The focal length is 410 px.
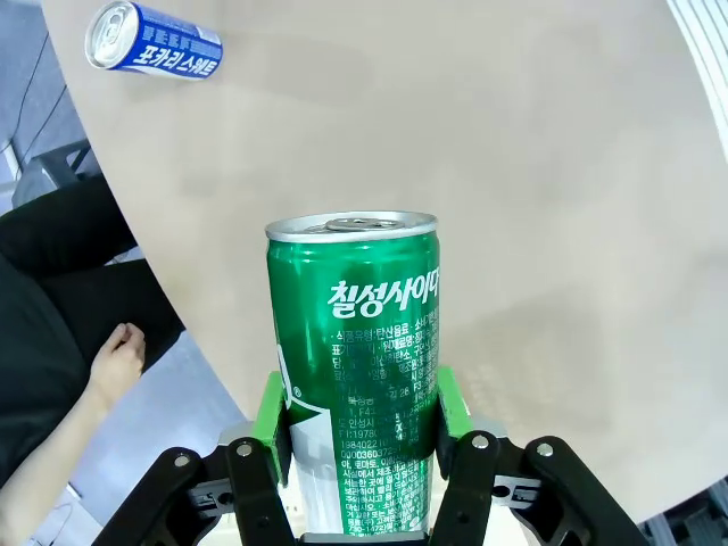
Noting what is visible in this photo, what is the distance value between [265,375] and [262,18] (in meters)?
0.36

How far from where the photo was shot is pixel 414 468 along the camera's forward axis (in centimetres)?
12.0

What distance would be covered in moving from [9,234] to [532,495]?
0.66m

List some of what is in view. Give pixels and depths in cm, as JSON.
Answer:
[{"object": "blue can", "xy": [154, 42], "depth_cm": 23.0}, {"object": "green can", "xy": [354, 364], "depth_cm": 10.6}]

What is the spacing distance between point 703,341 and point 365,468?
1.446 ft

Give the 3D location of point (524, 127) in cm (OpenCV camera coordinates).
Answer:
(13.7, -12.8, 31.2)

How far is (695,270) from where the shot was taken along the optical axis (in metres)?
0.32

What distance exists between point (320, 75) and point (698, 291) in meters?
0.43

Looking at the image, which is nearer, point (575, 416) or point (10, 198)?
point (575, 416)

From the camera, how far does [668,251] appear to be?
32.1 centimetres

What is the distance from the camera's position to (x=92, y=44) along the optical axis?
21.4cm

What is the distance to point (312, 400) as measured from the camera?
0.11m

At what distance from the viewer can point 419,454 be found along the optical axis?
12.0cm

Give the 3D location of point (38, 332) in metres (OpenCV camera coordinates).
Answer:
(-0.431, 0.070, 0.426)

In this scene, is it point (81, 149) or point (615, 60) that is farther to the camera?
point (81, 149)

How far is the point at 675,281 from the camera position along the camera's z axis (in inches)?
12.91

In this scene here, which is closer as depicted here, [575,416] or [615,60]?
[615,60]

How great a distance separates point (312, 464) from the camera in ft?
0.39
